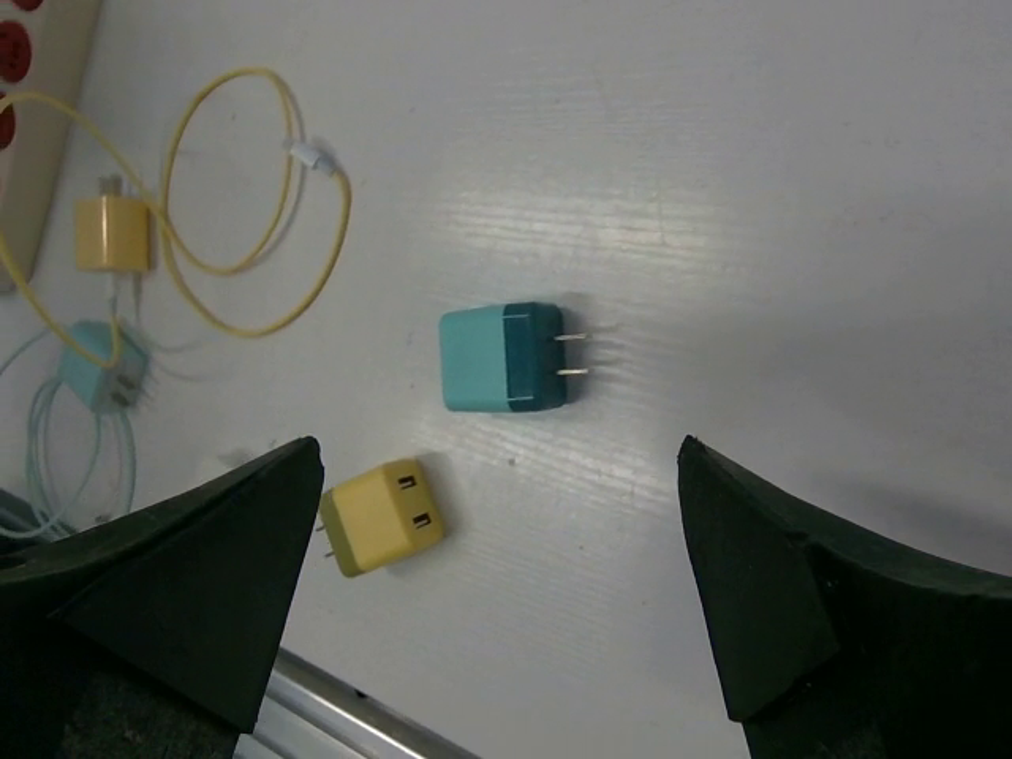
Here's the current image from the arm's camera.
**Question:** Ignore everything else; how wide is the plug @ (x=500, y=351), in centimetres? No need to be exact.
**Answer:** approx. 5 cm

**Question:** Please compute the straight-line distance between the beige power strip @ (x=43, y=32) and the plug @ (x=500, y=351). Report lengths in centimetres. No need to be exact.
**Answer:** approx. 38 cm

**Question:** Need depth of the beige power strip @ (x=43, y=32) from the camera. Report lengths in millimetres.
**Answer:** approx. 377 mm

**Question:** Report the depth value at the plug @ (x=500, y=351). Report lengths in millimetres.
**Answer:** approx. 233 mm

